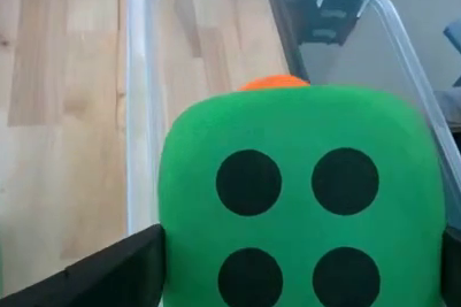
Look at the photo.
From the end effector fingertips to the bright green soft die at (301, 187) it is 2 cm.
